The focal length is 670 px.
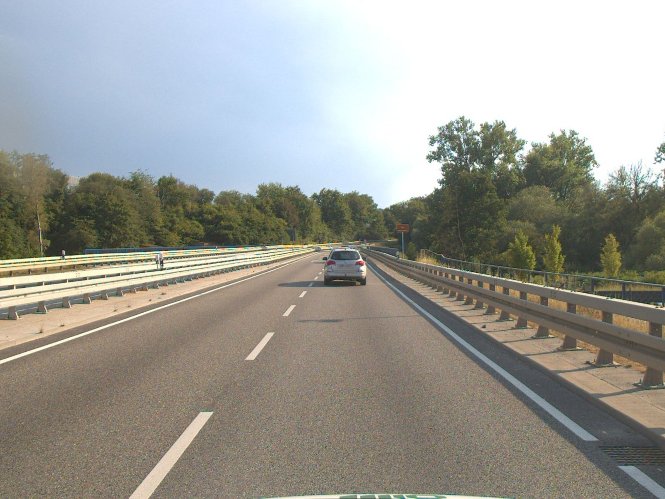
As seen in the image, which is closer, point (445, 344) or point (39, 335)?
point (445, 344)

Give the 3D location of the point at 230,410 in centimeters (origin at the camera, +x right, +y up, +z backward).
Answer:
(-103, -154, -683)

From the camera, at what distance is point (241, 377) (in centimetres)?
858

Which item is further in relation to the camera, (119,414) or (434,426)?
(119,414)

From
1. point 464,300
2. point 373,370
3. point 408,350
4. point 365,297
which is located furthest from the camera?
point 365,297

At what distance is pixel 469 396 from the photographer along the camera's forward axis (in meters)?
7.42

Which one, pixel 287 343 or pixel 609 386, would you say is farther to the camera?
pixel 287 343

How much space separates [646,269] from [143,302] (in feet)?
203

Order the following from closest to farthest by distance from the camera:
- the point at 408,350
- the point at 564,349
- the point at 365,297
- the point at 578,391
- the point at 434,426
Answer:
the point at 434,426 < the point at 578,391 < the point at 564,349 < the point at 408,350 < the point at 365,297

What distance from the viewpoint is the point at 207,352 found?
421 inches

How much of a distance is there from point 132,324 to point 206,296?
8.10m

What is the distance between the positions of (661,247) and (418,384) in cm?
7141

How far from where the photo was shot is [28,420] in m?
6.52

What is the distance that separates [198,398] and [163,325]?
23.9 ft

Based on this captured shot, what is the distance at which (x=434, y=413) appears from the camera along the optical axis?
6.63 metres

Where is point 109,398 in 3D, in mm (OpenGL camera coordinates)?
(-2434, -1550, -7424)

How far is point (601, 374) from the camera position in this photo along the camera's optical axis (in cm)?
821

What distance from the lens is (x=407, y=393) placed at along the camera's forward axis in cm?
767

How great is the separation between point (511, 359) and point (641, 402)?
3.11 m

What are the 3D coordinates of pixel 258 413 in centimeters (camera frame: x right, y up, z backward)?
(-73, -154, -667)

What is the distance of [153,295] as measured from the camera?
2246 cm

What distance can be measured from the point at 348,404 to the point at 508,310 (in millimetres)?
6212

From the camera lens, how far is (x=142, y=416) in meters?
6.65
